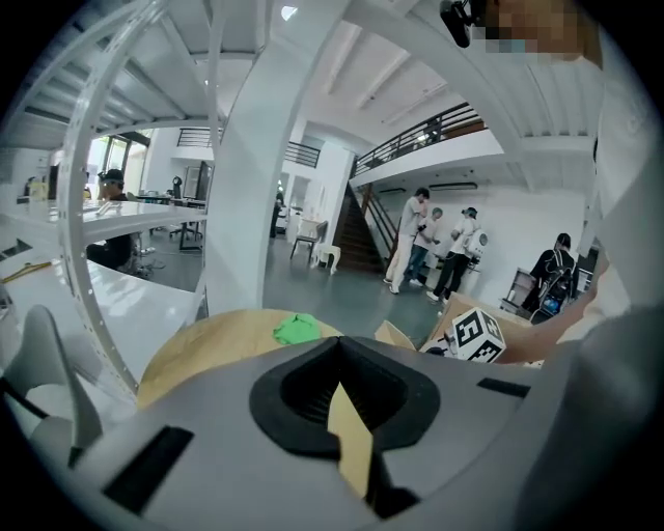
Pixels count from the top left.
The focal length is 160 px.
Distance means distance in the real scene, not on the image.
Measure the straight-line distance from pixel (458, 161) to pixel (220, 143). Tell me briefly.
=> The estimated distance from pixel (220, 143) to pixel (458, 161) is 2.9 meters.
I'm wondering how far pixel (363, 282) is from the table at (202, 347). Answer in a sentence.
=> The distance separating the table at (202, 347) and pixel (363, 282) is roughly 2.4 meters.
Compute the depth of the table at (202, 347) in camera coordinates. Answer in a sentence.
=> Along the camera's viewing axis, the table at (202, 347) is 0.3 meters out.
